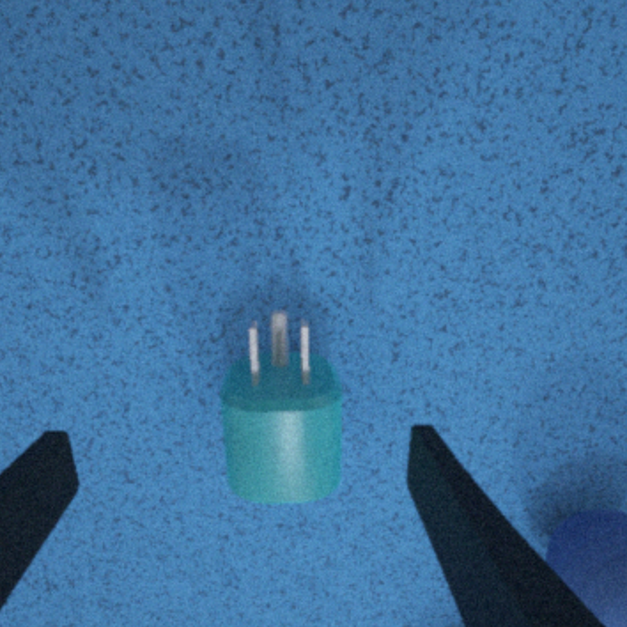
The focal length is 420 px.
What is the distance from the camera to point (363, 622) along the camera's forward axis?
0.163 meters

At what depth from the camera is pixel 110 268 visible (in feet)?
0.388

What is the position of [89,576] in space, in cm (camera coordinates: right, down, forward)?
(-8.7, 10.2, 14.7)

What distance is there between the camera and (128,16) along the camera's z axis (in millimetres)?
104

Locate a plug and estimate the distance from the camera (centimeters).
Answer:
(282, 420), 9.6 centimeters

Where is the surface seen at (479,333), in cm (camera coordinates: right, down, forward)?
(5.0, 0.7, 13.4)

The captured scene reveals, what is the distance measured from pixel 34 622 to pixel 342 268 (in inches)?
7.30

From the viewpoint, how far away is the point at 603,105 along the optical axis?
0.392 feet

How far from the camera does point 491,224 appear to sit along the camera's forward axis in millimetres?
125

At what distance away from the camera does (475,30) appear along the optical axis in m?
0.112

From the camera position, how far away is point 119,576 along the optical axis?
5.82 inches

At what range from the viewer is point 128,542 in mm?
144
